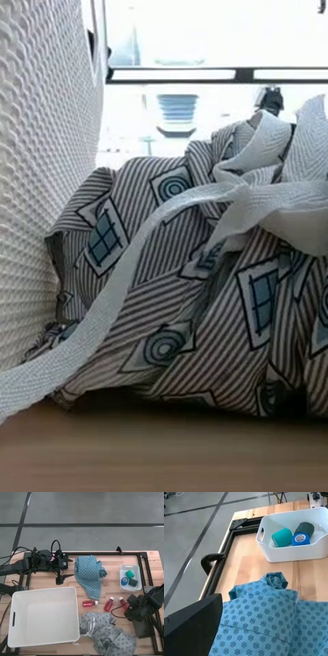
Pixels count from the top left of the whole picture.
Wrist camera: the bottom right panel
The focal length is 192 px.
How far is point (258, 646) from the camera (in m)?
0.314
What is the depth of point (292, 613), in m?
0.360
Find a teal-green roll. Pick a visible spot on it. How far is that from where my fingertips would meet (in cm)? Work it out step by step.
Where the fingertips would meet: pixel (291, 600), depth ≈ 11.0 cm
Teal-green roll: pixel (281, 538), depth ≈ 55.1 cm
Ahead = object depth - fingertip depth = 55.1 - 11.0 = 44.1 cm
Right of the fingertips ≈ 1.3 cm
Down from the fingertips ≈ -10.1 cm
Total distance = √(ahead² + right² + down²) = √(44.1² + 1.3² + (-10.1)²) = 45.3 cm
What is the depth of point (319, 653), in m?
0.331
